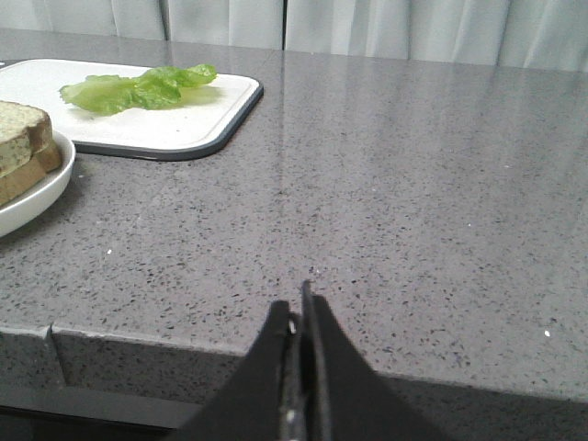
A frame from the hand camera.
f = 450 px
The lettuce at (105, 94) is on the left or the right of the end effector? Left.
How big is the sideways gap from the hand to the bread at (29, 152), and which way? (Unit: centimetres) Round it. 17 cm left.
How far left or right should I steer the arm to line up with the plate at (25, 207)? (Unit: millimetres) 151 mm left.
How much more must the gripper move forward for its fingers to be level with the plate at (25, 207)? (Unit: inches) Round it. 5 in.
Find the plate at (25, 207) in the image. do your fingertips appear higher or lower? Lower.
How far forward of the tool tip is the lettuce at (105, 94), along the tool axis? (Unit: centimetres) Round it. 33 cm.
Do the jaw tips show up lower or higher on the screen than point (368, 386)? Higher.
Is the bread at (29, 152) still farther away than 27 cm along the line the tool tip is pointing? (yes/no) No.
